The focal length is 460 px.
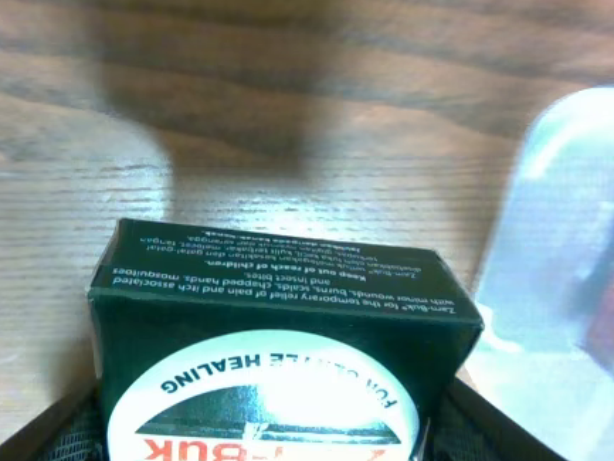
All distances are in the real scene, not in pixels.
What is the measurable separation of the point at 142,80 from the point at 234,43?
28 millimetres

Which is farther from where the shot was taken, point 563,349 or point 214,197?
point 563,349

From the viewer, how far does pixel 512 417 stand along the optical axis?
0.227m

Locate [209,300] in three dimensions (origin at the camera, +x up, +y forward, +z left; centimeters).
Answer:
(-1.0, 6.6, 1.4)

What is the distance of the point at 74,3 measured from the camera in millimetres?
114

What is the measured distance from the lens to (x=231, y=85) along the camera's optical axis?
0.131 m

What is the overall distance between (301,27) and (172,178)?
0.058m

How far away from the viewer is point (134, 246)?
0.244 feet

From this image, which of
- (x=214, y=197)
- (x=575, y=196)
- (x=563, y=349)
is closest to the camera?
(x=214, y=197)

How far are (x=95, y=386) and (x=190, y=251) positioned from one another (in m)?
0.031

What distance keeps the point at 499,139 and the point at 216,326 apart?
123 millimetres

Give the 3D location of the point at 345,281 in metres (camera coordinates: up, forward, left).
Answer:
(-0.008, 0.078, -0.006)

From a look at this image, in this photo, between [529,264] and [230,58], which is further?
[529,264]

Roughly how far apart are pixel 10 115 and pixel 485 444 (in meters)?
0.140

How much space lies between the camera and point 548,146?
15.9 cm

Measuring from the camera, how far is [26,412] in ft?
0.587

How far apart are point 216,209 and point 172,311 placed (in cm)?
8.6

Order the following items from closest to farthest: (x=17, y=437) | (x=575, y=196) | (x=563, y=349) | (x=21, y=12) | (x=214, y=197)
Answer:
(x=17, y=437) < (x=21, y=12) < (x=214, y=197) < (x=575, y=196) < (x=563, y=349)

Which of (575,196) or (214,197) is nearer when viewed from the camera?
(214,197)

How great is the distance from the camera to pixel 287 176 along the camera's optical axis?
148 mm

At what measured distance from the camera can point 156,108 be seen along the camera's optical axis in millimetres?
130

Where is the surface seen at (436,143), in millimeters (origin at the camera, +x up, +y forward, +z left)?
(27, 152, -40)

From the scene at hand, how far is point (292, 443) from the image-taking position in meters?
0.081
